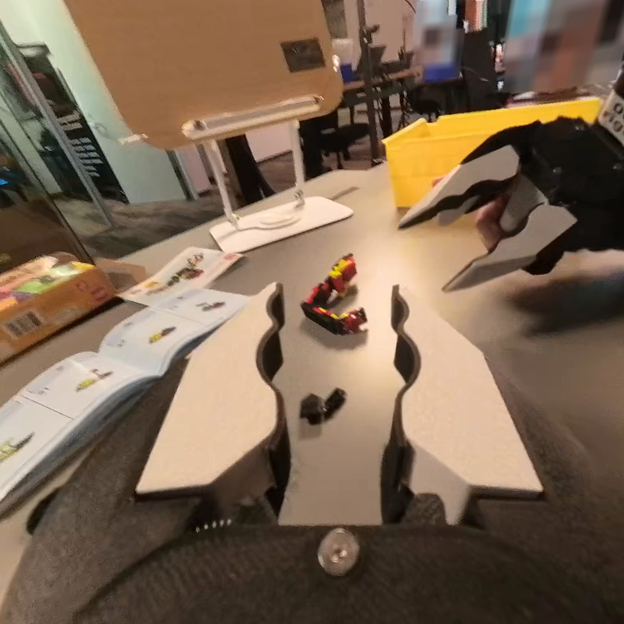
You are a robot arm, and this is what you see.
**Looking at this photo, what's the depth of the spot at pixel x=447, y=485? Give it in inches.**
approximately 2.4 inches

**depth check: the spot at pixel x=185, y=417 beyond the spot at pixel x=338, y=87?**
no

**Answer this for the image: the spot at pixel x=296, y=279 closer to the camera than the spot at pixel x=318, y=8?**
yes

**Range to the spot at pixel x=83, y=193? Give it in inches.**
approximately 188.6 inches

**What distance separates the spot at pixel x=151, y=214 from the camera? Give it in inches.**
approximately 160.8 inches

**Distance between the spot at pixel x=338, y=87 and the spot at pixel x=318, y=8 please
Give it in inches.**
approximately 4.2 inches

